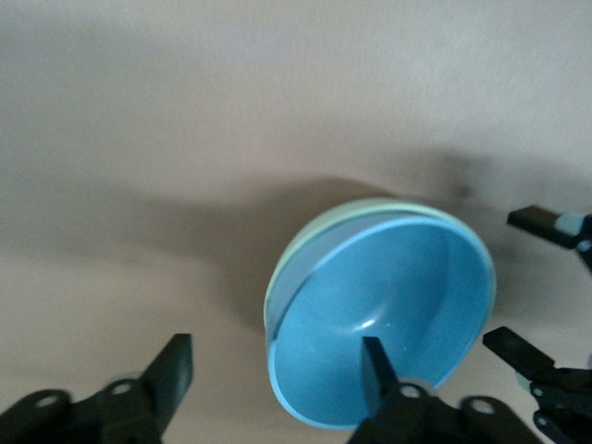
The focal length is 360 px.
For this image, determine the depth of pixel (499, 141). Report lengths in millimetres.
220 mm

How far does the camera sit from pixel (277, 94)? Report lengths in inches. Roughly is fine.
8 in

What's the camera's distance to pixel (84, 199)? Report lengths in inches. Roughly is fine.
9 in

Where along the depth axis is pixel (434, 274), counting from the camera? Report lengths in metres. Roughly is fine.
0.23 m

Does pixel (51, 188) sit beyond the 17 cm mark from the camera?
yes

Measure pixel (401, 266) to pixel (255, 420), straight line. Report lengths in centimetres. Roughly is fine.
19 cm

